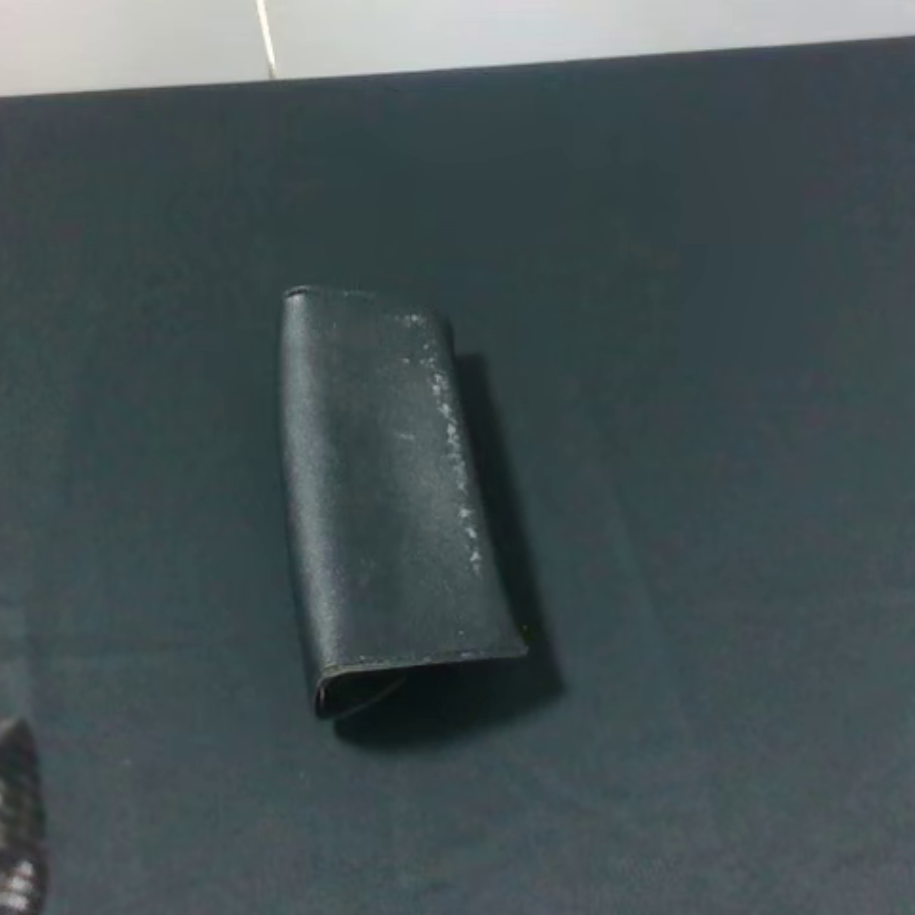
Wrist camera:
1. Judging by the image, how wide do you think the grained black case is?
About 7.1 centimetres
